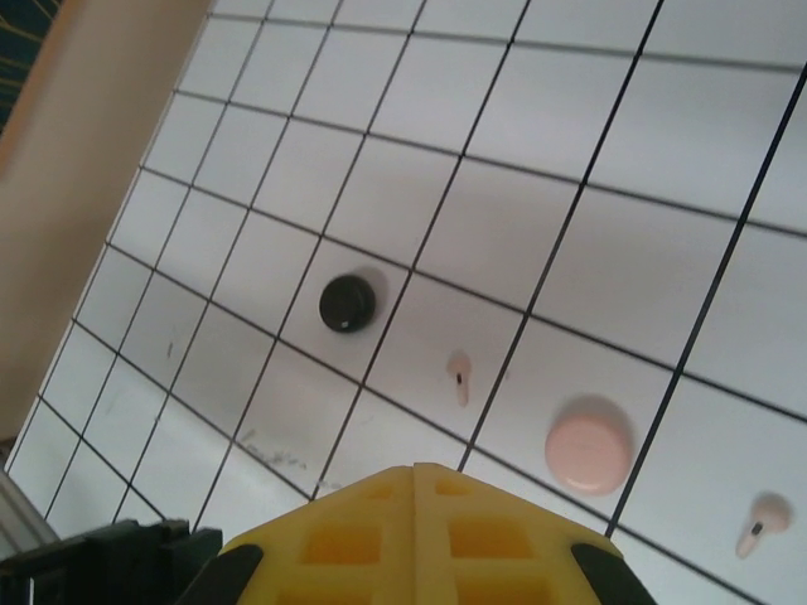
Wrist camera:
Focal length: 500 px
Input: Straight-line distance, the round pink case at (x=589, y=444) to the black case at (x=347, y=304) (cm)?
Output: Approximately 20.4 centimeters.
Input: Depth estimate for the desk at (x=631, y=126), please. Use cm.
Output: Approximately 34.3 centimeters.
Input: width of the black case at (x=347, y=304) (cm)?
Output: Approximately 4.7 centimeters.
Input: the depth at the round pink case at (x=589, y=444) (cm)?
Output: Approximately 29.5 centimeters.
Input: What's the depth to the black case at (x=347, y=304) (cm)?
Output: Approximately 39.8 centimeters.
